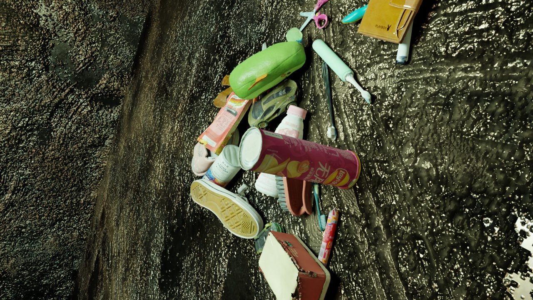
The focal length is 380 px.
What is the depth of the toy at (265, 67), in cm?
89.1
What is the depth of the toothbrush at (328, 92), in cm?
77.0
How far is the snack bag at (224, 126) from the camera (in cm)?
105.8
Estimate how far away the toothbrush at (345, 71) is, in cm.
74.5
